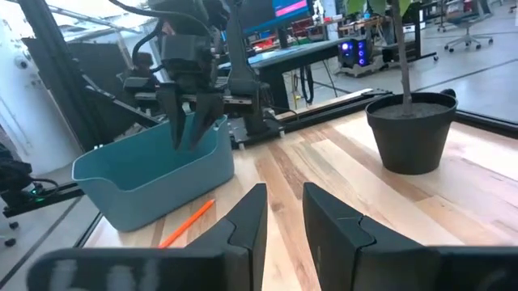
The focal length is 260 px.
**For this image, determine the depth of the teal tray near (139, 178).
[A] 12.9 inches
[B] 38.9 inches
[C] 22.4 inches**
[C] 22.4 inches

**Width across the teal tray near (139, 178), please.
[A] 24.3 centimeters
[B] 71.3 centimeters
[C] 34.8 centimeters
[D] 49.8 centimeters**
[A] 24.3 centimeters

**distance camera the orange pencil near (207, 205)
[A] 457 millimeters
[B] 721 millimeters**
[A] 457 millimeters

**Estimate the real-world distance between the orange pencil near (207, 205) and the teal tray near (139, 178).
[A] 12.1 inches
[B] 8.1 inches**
[B] 8.1 inches

